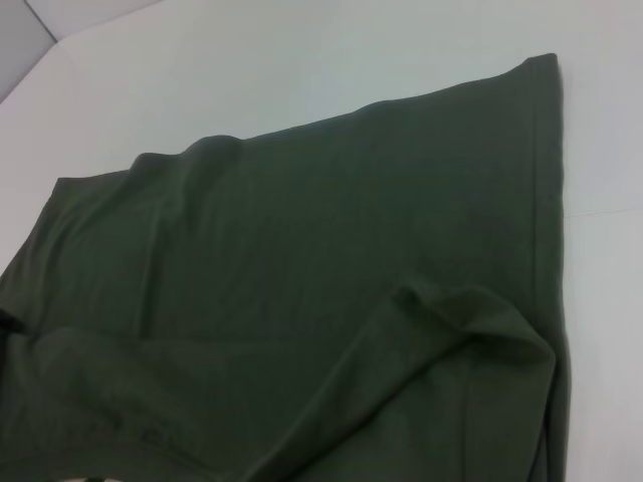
Determine the distance from the shirt at <302, 282> to the spot at <146, 161>.
about 29.9 cm
I want to know how far the spot at <255, 77> is from the spot at <134, 356>.
about 35.6 cm
what depth is the shirt at <302, 282> at
about 39.7 cm
The spot at <557, 119> from the spot at <20, 154>, distance?
about 67.7 cm
Tell me how far into the scene the spot at <20, 154> sits, measured from the camera.
about 79.7 cm
Straight-line distance, the spot at <51, 163> to the spot at <194, 102>?
about 19.8 cm
What is the depth value of the spot at <134, 356>?
about 41.3 cm
Could you check which is nearer to the camera, the spot at <51, 163> or the spot at <557, 119>?
the spot at <557, 119>
